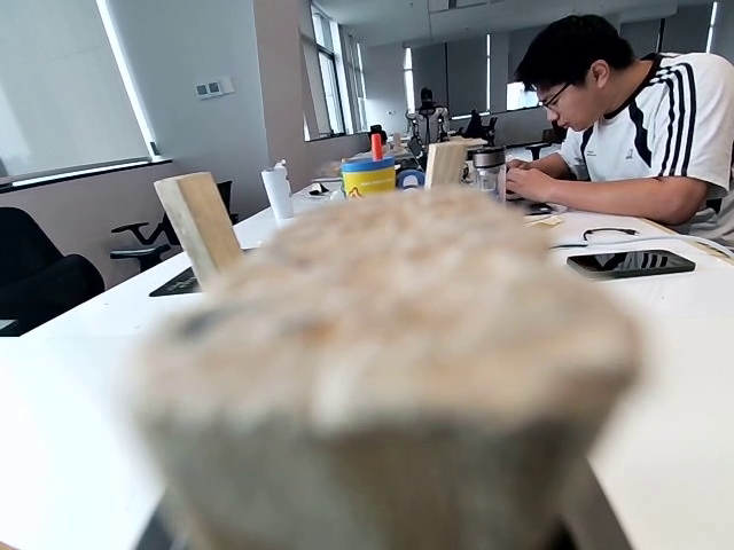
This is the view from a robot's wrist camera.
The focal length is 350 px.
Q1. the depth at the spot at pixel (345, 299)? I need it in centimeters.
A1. Looks like 5.7 cm.

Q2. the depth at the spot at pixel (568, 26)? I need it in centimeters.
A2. Looks like 77.7 cm.

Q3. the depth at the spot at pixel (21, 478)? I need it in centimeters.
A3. Looks like 30.6 cm.

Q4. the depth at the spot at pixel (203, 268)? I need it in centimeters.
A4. Looks like 11.7 cm.

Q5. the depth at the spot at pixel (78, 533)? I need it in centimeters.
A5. Looks like 25.4 cm.

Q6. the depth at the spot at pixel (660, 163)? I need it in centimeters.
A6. Looks like 74.5 cm.

